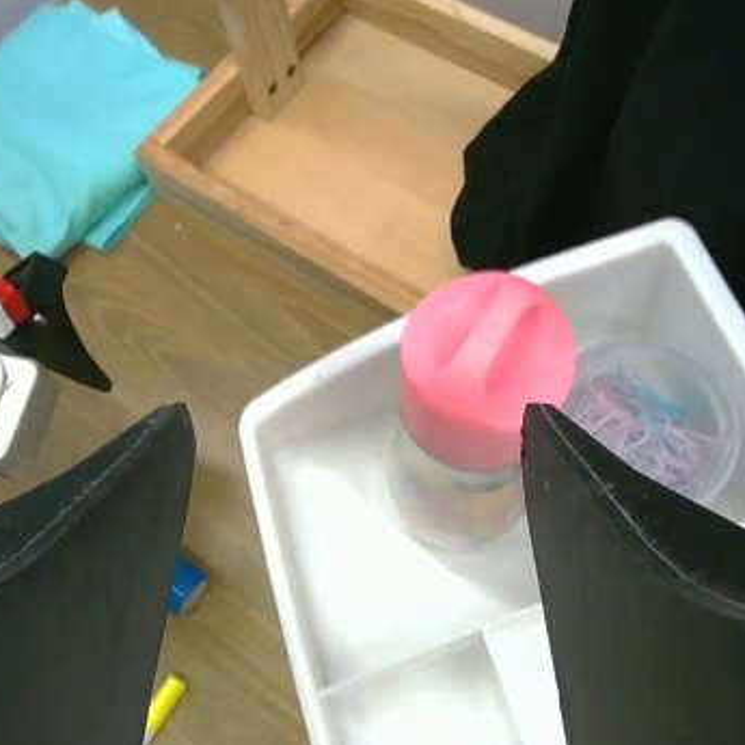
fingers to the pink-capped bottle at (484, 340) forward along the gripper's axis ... 1.5 inches
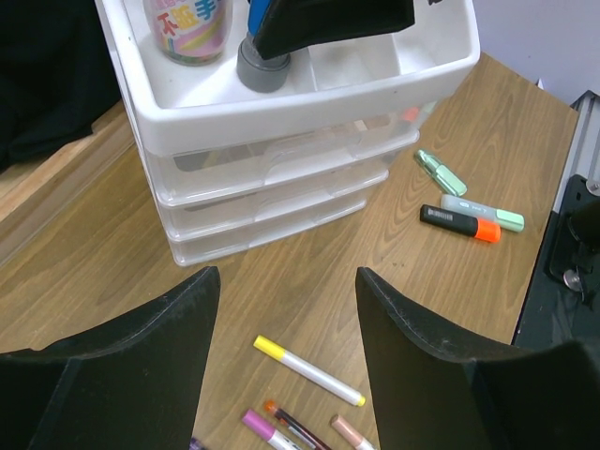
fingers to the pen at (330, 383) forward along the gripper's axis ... 1.3 inches
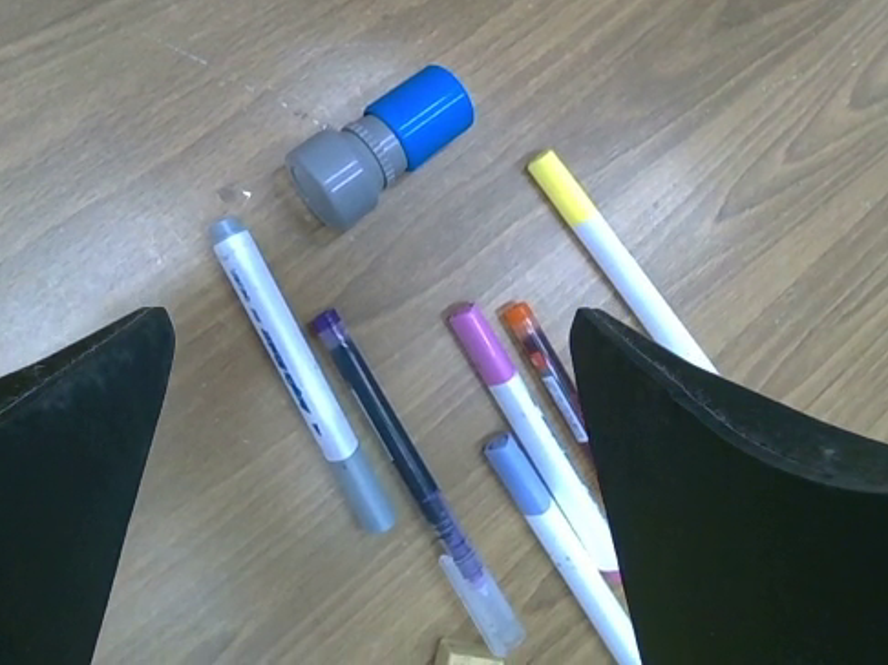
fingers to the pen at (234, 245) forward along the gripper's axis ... 2.8 inches
